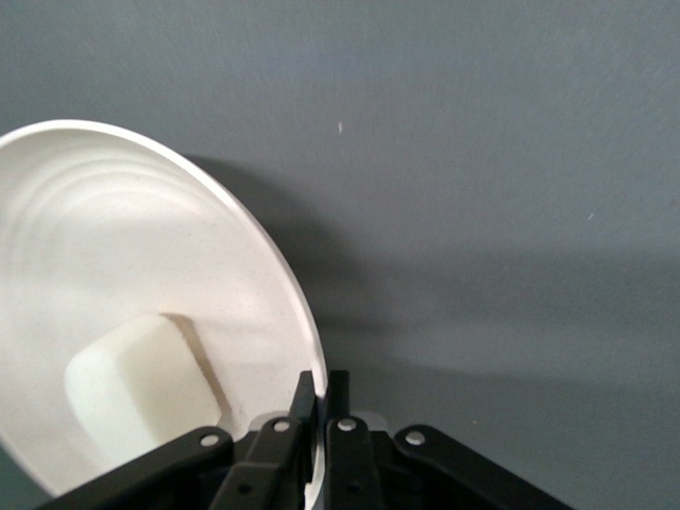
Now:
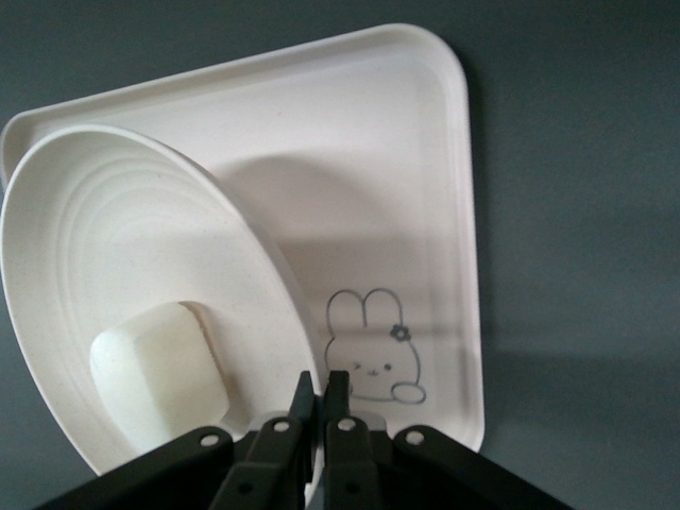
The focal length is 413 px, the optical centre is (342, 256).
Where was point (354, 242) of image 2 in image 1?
out of view
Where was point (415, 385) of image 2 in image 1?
out of view
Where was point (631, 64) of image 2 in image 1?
out of view
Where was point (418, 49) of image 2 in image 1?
out of view
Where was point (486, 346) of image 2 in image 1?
out of view
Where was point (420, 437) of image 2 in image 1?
on the gripper
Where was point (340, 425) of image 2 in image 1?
on the gripper
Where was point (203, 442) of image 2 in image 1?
on the gripper
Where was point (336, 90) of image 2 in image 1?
out of view
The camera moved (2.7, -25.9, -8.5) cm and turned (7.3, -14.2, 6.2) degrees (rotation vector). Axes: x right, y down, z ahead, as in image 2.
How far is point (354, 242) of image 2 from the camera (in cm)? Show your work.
Same point in image 1: out of view, so can't triangulate
Estimated depth: about 21.7 cm
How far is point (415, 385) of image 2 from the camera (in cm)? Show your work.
Same point in image 1: out of view, so can't triangulate
Estimated depth: about 21.8 cm
